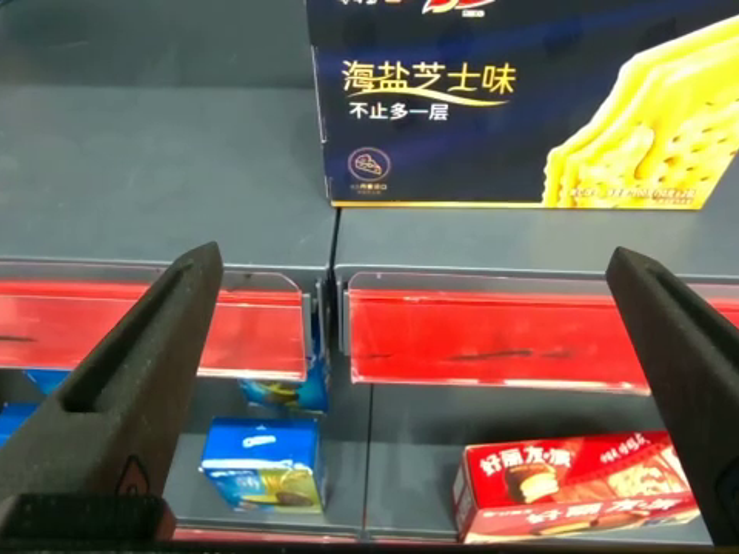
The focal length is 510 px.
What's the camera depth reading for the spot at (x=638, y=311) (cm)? 10.9
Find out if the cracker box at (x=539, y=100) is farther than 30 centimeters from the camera No
